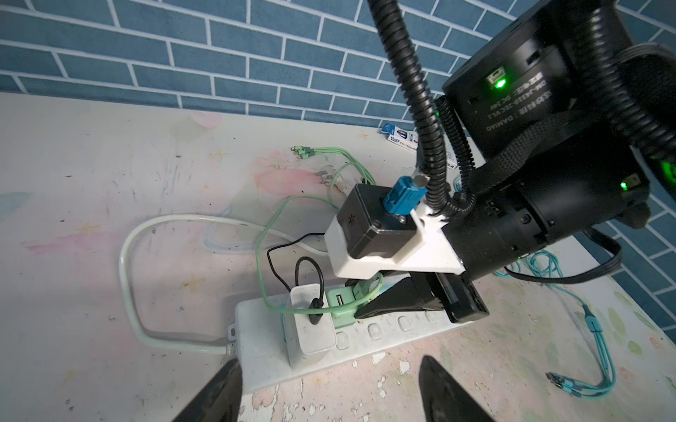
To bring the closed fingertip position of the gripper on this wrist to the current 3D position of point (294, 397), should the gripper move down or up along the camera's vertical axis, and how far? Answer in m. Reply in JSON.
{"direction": "down", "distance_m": 0.106}

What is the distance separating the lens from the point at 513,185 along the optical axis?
0.153 metres

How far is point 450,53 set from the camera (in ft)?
1.778

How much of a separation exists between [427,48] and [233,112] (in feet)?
1.448

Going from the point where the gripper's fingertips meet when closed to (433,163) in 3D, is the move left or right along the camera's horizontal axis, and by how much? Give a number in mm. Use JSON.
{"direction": "right", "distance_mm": 47}

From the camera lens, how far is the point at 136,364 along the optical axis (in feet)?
0.721

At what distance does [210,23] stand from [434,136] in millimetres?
466

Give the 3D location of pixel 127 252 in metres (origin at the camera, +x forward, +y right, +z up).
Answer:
(0.273, -0.232, -0.023)

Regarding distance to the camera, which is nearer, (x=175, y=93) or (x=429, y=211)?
(x=429, y=211)

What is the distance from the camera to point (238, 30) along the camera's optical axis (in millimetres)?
403

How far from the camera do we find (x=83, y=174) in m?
0.312

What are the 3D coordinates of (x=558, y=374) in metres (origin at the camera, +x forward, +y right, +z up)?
(0.343, 0.335, -0.195)

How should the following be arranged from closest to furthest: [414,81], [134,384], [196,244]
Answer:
[414,81] → [134,384] → [196,244]

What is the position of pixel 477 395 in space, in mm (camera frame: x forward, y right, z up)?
(292, 185, -190)

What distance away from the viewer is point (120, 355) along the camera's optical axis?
220 mm

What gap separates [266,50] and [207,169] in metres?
0.243

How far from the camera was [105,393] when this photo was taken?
0.668ft

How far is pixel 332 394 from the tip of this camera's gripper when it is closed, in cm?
19.1

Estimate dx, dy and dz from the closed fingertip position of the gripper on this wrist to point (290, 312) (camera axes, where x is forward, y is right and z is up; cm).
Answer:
(9.9, -3.0, -1.1)

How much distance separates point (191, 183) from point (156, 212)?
6.3cm

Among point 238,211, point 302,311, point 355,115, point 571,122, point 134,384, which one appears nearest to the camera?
point 571,122

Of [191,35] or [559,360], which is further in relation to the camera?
[191,35]

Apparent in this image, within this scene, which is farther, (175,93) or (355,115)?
(355,115)

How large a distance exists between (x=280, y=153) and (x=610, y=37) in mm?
404

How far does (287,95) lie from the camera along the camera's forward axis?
51.2 centimetres

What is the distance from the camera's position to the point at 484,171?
0.149m

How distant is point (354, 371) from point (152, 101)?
552 mm
